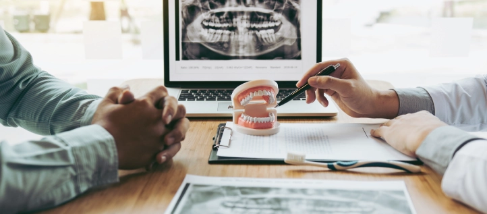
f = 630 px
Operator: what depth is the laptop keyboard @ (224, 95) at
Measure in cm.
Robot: 120.9cm.
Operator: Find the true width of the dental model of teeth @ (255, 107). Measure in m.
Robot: 0.067m.
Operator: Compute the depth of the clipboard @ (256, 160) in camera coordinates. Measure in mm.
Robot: 878mm.
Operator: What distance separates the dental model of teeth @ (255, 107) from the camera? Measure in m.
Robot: 1.007m.
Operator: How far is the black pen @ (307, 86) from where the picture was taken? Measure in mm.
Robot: 1037mm.
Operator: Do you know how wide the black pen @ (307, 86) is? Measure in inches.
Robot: 0.3in.
